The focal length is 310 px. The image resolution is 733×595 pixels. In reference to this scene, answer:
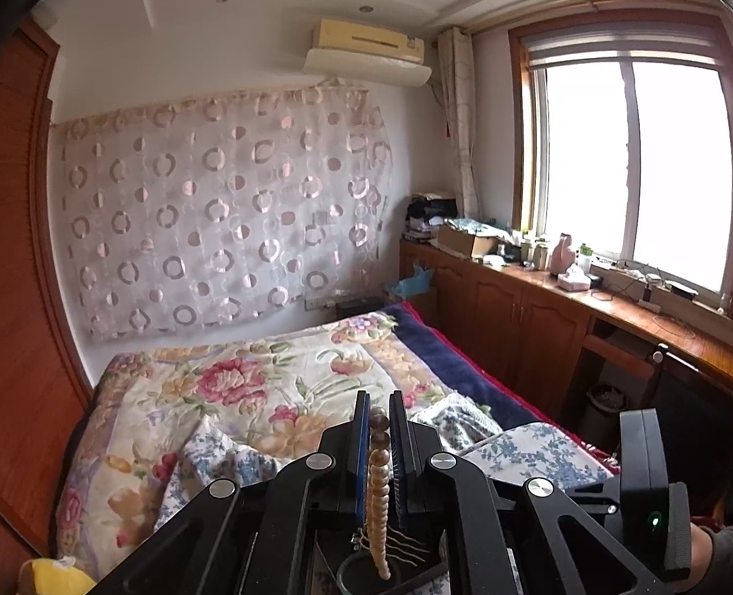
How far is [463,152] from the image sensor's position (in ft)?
6.342

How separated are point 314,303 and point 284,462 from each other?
1.571 metres

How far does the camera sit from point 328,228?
206.3 centimetres

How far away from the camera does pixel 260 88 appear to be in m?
1.576

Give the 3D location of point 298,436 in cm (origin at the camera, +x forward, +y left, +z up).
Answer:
(80.1, 19.5, -38.5)

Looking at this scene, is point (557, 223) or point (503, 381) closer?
point (503, 381)

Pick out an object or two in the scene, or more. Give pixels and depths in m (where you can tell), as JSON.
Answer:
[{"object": "flowered bedspread", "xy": [259, 383], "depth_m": 1.055}, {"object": "pearl necklace", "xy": [379, 490]}, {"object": "box", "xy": [380, 582]}]

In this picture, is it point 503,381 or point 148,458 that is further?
point 503,381

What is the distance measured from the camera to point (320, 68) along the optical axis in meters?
1.636

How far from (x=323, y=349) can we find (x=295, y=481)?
1.232 metres

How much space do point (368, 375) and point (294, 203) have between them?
129.0cm

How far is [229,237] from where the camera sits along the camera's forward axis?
180.5 centimetres

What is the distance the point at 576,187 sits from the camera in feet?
4.944

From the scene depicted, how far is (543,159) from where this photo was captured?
1653 mm

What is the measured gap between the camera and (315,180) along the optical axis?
1922 millimetres

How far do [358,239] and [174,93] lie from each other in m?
1.643

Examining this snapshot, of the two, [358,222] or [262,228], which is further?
[358,222]

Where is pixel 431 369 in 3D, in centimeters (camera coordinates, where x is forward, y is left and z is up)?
(113.8, -24.4, -27.0)
